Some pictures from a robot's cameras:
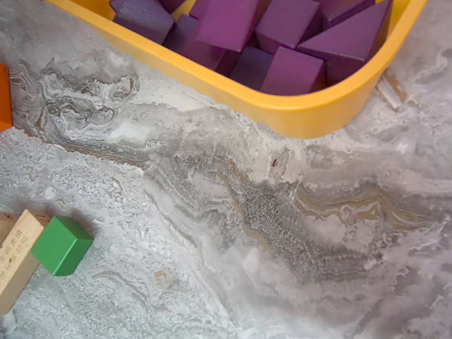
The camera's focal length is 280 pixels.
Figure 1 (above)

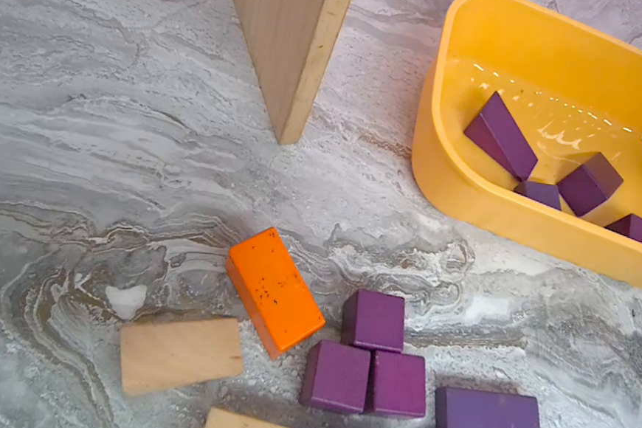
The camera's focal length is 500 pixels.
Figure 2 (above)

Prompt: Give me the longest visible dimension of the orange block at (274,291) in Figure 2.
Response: Around 2.3 inches

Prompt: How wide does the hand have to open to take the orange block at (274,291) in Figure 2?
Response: Around 1.4 inches

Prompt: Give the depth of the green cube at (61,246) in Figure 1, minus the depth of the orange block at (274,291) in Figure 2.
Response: -2.8 inches

